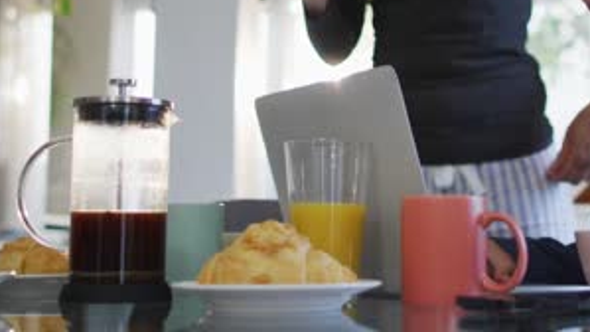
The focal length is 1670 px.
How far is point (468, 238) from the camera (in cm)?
160.3
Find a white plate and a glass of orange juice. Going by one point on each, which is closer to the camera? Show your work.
White plate: pixel (275, 297), depth ≈ 145.6 cm
Glass of orange juice: pixel (330, 194), depth ≈ 170.5 cm
Compare the depths: 145.6 < 170.5
Closer to the camera: white plate
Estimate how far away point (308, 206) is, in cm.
170.5
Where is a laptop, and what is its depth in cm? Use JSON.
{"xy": [354, 125], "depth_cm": 177.9}
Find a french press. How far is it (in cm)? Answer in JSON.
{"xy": [115, 196], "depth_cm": 171.0}
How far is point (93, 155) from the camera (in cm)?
173.0
